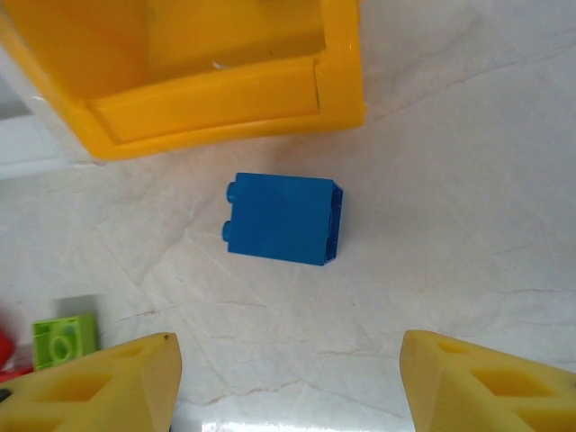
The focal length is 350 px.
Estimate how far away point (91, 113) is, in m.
0.14
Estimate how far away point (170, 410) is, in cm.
8.7
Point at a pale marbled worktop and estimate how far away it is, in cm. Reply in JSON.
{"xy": [450, 180], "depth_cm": 14.6}
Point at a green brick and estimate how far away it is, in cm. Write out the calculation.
Location: (65, 340)
Opposite edges: (34, 346), (98, 335)
Span in the image = √((98 - 34)² + (346 - 335)²) = 65 px
Physical span ≈ 3.4 cm
Depth = focal length × physical span / span in the image = 350 × 3.4 / 65 = 18.3 cm
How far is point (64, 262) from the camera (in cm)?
20.1
